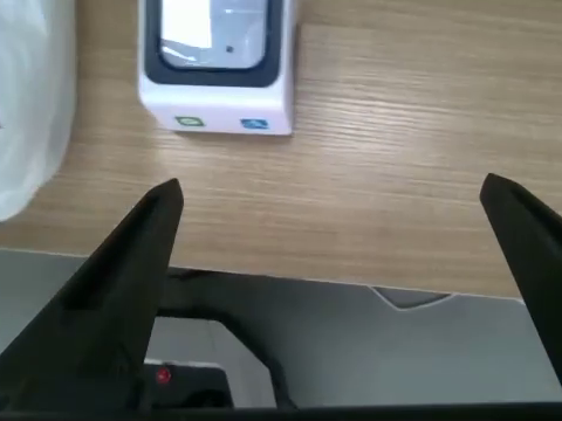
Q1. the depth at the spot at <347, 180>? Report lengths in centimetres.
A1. 27.8 cm

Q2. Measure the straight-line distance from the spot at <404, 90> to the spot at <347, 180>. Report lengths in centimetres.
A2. 8.1 cm

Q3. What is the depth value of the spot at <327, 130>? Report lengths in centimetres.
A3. 28.2 cm

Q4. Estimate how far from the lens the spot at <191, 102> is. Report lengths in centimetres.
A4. 23.1 cm

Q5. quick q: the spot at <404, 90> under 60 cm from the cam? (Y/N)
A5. Y

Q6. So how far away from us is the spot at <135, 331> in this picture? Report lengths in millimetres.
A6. 90 mm

